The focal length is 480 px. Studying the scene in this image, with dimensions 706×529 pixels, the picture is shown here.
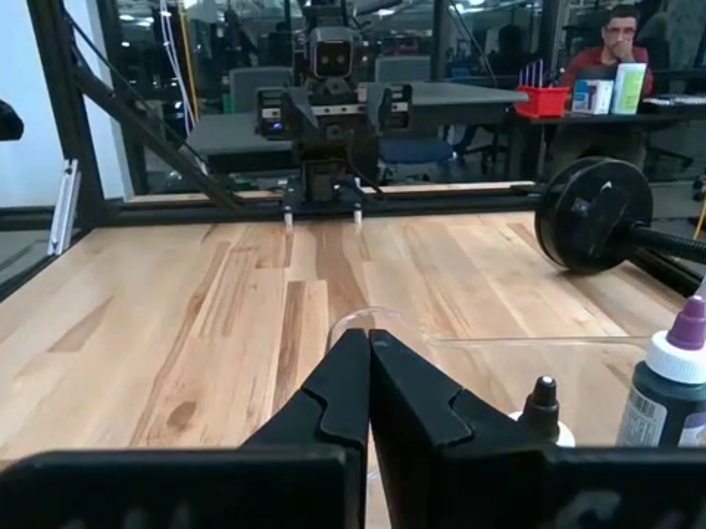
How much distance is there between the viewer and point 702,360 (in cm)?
23.2

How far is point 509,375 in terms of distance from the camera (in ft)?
1.241

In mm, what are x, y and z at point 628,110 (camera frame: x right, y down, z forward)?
(1301, -728, 2324)

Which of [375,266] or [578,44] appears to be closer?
[375,266]

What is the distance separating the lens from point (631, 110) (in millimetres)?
2321

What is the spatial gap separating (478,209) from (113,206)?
0.577 m

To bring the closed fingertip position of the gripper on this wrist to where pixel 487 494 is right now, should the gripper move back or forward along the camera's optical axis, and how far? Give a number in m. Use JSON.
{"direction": "back", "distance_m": 0.063}

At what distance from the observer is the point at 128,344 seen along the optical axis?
16.04 inches

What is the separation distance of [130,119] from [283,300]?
0.426 meters

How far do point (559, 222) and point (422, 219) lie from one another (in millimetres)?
231

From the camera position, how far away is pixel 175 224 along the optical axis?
2.298ft

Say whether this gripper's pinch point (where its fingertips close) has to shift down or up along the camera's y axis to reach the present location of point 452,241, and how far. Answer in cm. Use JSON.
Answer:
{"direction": "up", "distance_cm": 4.9}

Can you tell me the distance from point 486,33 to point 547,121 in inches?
45.02

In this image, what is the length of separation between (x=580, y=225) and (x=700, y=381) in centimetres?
31.0

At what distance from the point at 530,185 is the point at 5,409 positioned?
0.771m

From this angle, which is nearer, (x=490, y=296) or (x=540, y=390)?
(x=540, y=390)

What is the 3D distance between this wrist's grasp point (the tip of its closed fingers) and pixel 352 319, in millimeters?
343

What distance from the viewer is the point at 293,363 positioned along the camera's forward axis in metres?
0.387

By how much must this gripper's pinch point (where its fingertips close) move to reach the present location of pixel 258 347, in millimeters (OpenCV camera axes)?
(-87, 53, 299)

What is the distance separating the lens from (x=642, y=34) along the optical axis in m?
3.156

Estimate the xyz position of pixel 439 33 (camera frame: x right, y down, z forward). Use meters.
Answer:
(0.521, -1.418, 2.944)

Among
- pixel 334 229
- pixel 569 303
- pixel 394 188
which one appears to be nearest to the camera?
pixel 569 303

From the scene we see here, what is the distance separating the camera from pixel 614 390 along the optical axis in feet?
1.192

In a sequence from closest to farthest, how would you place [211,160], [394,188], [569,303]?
[569,303] → [394,188] → [211,160]

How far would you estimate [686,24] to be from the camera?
3.145m

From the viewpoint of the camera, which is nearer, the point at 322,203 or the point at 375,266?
the point at 375,266

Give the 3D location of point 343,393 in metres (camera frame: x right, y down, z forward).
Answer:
(-0.002, 0.020, 0.073)
